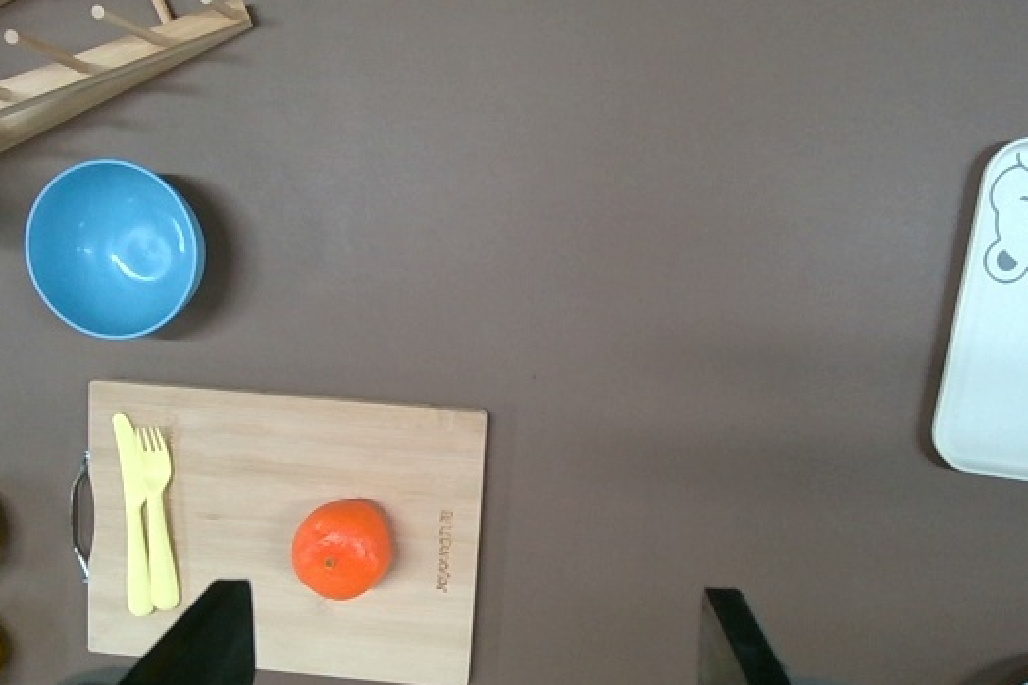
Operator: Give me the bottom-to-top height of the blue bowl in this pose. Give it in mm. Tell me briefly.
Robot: The blue bowl stands 50 millimetres high.
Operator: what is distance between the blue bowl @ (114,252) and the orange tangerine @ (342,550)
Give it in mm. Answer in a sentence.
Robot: distance from the blue bowl @ (114,252) to the orange tangerine @ (342,550) is roughly 301 millimetres
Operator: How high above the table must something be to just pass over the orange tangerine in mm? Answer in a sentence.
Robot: Measured up from the table, the highest point of the orange tangerine is at 67 millimetres.
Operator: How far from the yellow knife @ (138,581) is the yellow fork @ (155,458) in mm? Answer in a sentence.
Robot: The yellow fork @ (155,458) and the yellow knife @ (138,581) sit about 108 millimetres from each other.
